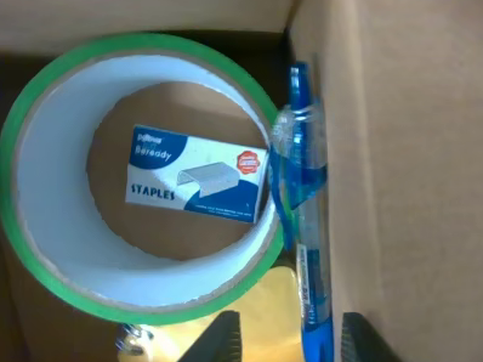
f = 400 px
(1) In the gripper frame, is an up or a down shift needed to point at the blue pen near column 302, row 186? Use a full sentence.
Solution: To aim directly at the blue pen near column 302, row 186, the end effector must shift, in its own frame, up.
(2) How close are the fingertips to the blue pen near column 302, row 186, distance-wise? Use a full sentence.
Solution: The straight-line distance between the gripper tips and the blue pen near column 302, row 186 is 39 mm.
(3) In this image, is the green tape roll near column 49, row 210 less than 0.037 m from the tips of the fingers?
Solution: No
